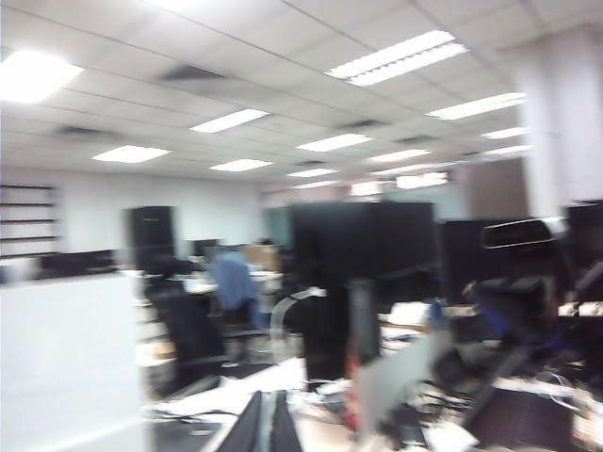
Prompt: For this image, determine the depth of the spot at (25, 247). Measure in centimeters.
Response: 567.5

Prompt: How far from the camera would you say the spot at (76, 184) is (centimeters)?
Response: 593.9

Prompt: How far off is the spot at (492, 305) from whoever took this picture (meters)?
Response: 0.403

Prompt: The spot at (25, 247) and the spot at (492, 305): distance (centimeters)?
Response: 657.1

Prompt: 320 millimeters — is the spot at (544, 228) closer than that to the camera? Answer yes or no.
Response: No.

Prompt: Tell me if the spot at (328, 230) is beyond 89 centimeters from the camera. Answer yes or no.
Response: Yes.

